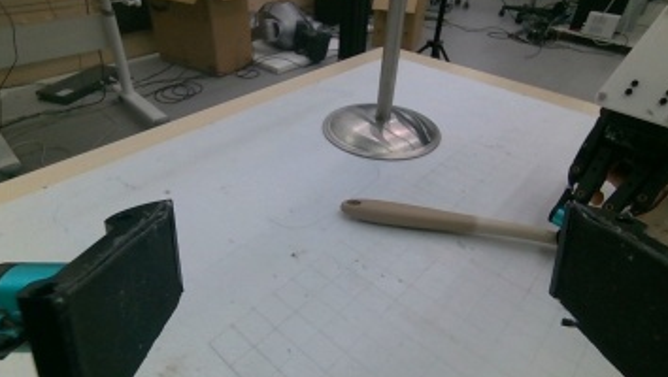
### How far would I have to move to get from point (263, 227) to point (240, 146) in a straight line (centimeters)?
15.1 cm

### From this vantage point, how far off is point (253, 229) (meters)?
0.367 m

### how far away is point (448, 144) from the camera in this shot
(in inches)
20.1 in

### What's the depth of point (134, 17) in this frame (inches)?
90.0 in

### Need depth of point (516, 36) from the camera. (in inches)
124.7 in

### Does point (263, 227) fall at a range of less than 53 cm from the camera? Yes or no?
yes

